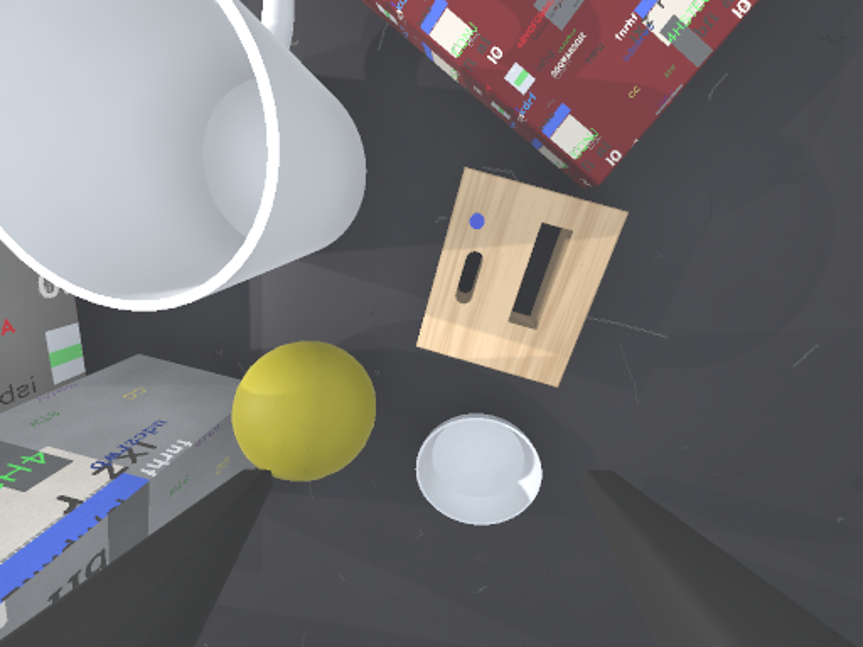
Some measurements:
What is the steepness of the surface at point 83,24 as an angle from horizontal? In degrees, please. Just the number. 87
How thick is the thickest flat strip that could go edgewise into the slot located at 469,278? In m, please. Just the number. 0.007
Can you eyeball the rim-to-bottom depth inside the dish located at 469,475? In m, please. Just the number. 0.011
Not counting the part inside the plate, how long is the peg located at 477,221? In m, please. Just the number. 0.040
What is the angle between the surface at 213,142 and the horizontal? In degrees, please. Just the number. 1
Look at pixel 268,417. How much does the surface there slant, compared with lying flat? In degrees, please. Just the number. 23
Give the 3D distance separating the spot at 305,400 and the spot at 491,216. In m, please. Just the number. 0.093
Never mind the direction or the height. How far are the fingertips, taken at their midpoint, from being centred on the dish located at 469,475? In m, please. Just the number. 0.040
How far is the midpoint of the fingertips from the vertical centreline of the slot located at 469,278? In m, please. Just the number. 0.055
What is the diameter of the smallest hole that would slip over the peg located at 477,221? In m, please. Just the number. 0.004
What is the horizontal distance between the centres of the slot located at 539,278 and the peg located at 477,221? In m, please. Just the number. 0.032
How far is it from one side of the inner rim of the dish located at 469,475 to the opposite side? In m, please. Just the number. 0.055
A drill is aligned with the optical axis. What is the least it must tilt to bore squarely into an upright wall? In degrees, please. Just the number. 73
